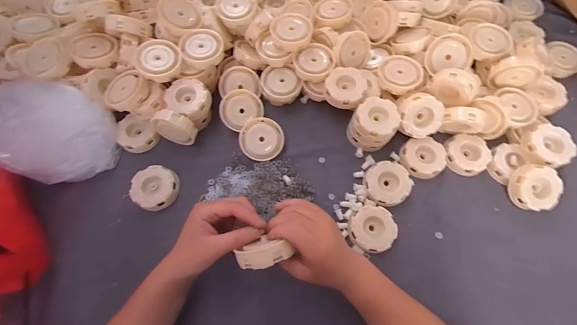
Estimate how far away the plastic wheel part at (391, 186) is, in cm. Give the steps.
Opposite edges: (363, 183), (414, 183)
Real size ≈ 7.8 cm
Size in the image = 414 - 363 = 51 px
Focal length ≈ 260 px
Distance = focal length × real size / size in the image = 260 × 7.8 / 51 = 39.8 cm
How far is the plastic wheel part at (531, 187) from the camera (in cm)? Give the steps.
Opposite edges: (506, 187), (563, 187)
Real size ≈ 8.5 cm
Size in the image = 563 - 506 = 57 px
Distance = focal length × real size / size in the image = 260 × 8.5 / 57 = 38.8 cm
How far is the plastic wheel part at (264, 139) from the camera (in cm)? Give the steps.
Opposite edges: (238, 139), (284, 139)
Real size ≈ 7.5 cm
Size in the image = 284 - 238 = 46 px
Distance = focal length × real size / size in the image = 260 × 7.5 / 46 = 42.4 cm
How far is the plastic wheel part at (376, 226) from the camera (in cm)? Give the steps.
Opposite edges: (348, 230), (398, 230)
Real size ≈ 7.4 cm
Size in the image = 398 - 348 = 50 px
Distance = focal length × real size / size in the image = 260 × 7.4 / 50 = 38.5 cm
